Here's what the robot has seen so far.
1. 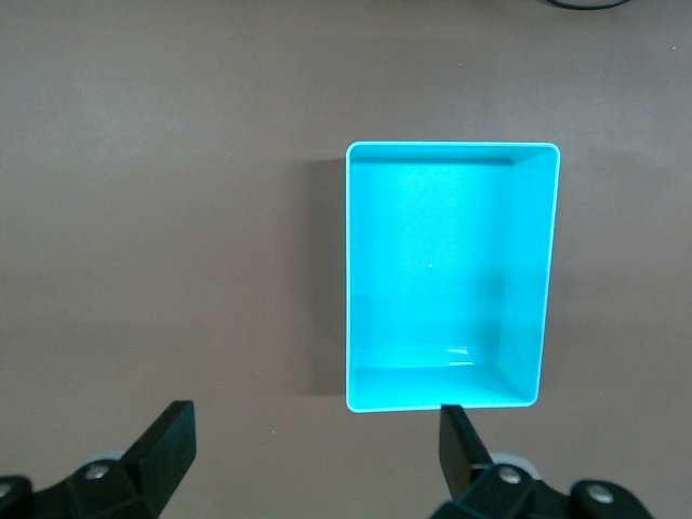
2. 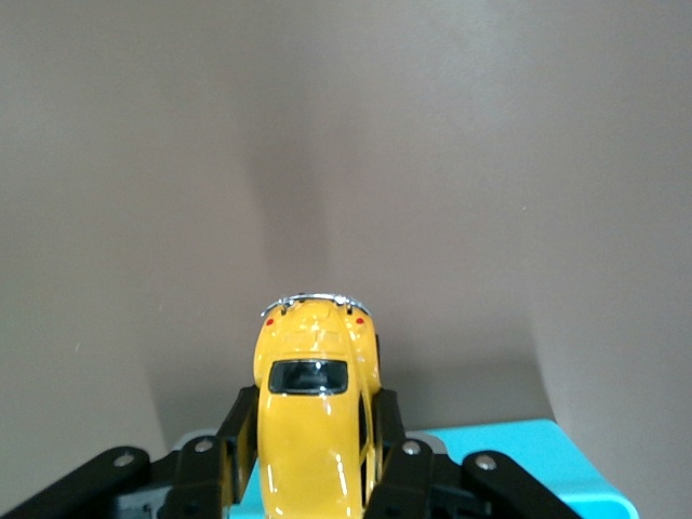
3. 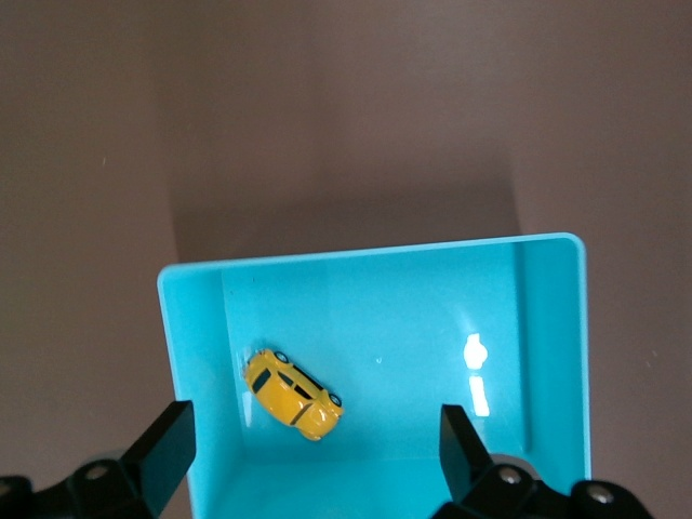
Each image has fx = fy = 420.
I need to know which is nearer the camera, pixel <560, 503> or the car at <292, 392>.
Pixel <560, 503>
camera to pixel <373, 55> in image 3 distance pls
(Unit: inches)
15 inches
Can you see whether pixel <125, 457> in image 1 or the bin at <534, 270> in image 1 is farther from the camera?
The bin at <534, 270> in image 1
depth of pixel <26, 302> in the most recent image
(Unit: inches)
17 inches
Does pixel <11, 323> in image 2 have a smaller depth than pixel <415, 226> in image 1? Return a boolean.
True
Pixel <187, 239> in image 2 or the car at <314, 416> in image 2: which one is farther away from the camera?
Pixel <187, 239> in image 2
